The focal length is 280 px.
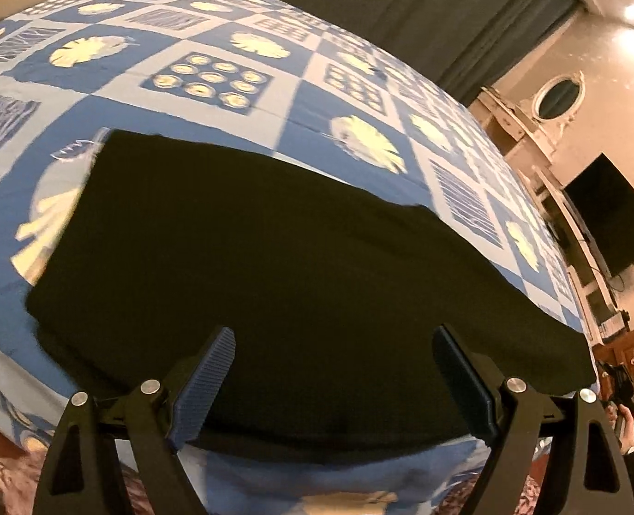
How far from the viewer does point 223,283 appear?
0.486 ft

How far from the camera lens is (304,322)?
6.22 inches

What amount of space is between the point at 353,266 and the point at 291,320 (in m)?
0.06

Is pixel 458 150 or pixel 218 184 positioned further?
pixel 458 150

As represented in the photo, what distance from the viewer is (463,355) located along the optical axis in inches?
3.23

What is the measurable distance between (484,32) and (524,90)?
0.83 metres

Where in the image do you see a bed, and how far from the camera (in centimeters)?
(314, 95), 38.7 centimeters

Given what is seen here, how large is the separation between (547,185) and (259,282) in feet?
7.66

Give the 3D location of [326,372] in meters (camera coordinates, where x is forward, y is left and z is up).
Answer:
(0.148, -0.005, -0.064)

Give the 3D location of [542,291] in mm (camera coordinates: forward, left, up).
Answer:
(436, -455, -73)

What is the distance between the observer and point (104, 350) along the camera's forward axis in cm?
10.0

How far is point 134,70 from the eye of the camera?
23.6 cm

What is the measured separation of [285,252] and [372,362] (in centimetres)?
8.7

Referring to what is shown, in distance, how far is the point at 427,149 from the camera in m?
0.49

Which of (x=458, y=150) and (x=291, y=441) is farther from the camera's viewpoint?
(x=458, y=150)

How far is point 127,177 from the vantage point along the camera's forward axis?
14.8cm

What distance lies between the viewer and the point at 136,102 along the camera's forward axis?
0.690 ft

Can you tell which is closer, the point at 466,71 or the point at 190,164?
the point at 190,164
